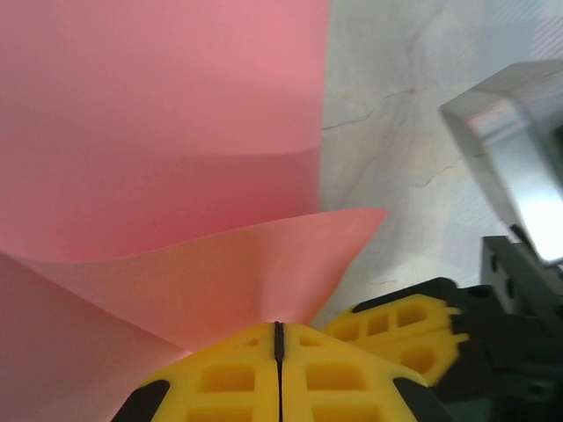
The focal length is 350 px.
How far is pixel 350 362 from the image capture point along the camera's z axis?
7.0 centimetres

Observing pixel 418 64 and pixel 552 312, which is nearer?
pixel 552 312

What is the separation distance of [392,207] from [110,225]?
0.418 feet

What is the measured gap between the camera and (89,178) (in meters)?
0.069

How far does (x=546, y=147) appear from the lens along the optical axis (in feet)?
0.224

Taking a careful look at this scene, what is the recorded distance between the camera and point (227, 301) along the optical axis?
0.098 m

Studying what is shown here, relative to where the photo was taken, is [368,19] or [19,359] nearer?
[19,359]

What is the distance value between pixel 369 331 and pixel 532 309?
0.048m

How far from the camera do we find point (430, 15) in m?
0.152

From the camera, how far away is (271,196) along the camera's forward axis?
106 millimetres

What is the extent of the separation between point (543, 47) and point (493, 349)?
0.337 m

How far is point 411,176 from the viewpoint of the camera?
0.559ft

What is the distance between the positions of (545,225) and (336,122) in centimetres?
6.9

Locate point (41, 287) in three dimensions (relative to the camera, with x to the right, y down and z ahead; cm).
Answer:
(-4.6, 1.5, 6.7)

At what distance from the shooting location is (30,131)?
6.0 cm

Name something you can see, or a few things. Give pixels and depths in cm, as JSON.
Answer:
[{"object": "paper", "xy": [177, 115], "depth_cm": 7.9}]

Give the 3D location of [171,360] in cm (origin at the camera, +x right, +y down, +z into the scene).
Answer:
(-2.8, 4.0, 9.2)

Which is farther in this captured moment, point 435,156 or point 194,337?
point 435,156
